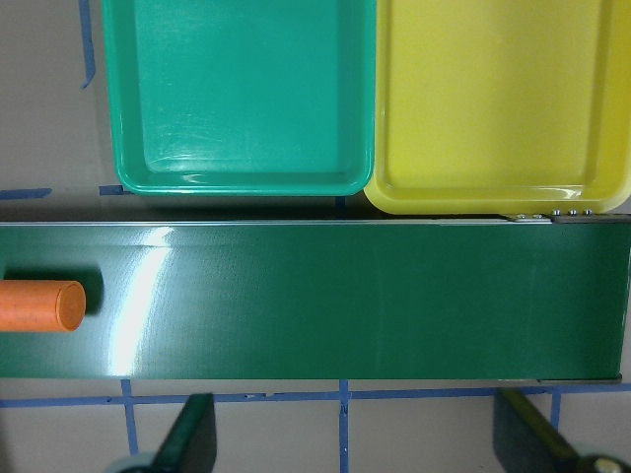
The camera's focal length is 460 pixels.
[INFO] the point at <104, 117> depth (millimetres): 459
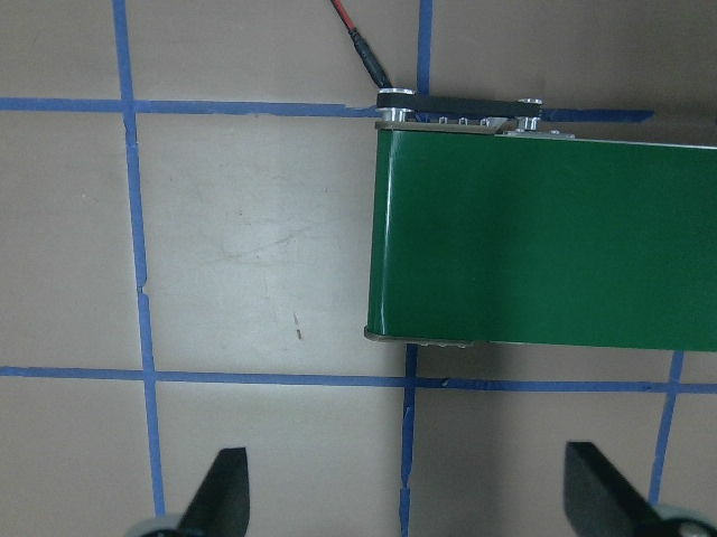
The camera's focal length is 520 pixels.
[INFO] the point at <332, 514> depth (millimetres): 515
